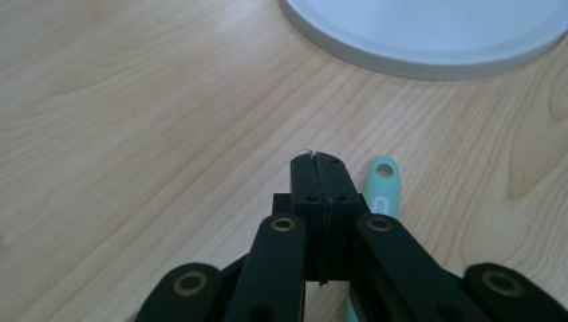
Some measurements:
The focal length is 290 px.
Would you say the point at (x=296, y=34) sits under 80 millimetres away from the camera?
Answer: No
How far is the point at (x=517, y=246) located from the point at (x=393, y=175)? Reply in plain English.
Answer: Best guess: 61 millimetres.
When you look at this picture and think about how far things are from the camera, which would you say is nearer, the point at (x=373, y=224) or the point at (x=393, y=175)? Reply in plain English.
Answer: The point at (x=373, y=224) is nearer the lens.
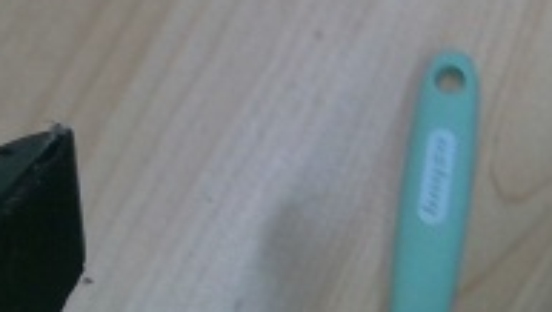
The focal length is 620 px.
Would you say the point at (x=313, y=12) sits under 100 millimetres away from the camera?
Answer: No
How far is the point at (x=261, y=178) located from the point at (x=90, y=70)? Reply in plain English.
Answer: Best guess: 65 millimetres.
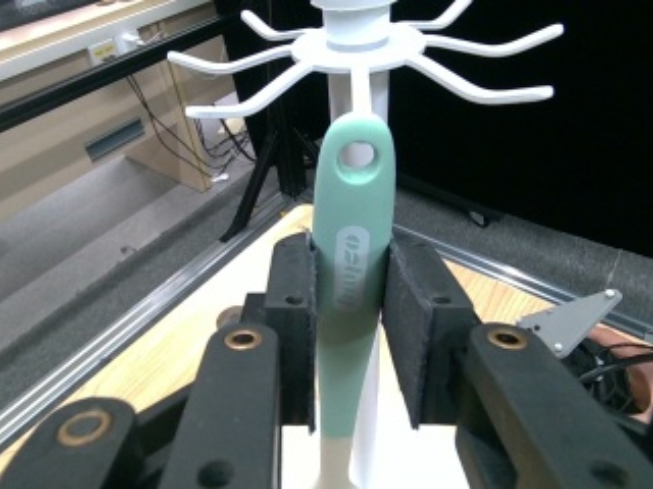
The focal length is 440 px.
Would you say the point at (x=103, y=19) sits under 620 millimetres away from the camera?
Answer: No
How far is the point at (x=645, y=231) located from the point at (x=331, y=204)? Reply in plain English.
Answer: Best guess: 1557 millimetres.
